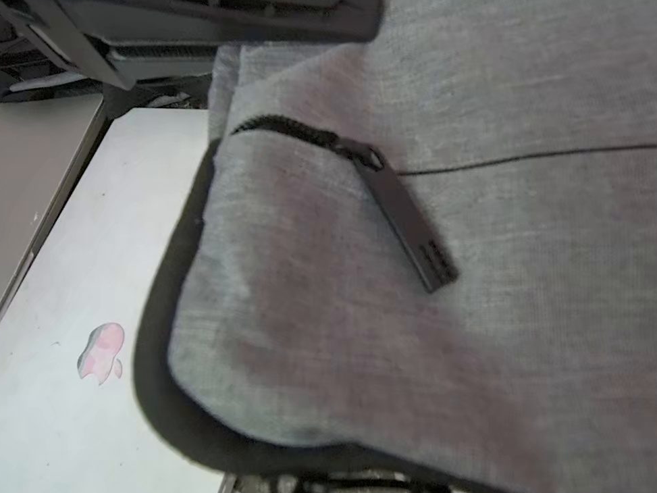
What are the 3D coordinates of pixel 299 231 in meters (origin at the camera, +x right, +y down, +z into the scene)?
(-0.006, -0.003, 0.099)

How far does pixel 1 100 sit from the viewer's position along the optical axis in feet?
1.47

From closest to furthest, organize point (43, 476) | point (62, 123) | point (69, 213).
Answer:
1. point (43, 476)
2. point (69, 213)
3. point (62, 123)

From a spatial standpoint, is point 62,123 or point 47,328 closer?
point 47,328

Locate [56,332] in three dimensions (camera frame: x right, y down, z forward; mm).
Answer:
(-162, 47, 294)

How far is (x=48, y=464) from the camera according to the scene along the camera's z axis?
0.26 meters

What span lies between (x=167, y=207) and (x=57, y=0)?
0.19 m

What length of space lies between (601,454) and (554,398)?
0.01 metres

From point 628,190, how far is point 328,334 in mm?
72

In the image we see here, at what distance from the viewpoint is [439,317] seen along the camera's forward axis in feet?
0.33

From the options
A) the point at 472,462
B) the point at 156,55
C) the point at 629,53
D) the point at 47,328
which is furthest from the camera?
the point at 47,328

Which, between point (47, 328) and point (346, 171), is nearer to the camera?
point (346, 171)

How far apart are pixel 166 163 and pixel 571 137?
26.5cm

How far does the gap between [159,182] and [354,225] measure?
0.762ft

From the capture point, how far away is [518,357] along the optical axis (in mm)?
93

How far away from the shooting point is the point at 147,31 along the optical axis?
0.12 m

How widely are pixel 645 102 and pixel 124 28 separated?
0.427 ft

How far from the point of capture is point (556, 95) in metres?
0.11

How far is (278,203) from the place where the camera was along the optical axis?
0.10 m

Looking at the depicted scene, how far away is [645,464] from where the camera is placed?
0.08 m

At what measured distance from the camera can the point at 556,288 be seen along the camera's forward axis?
95 mm

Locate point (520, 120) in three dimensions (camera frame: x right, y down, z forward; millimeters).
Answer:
(49, -30, 109)
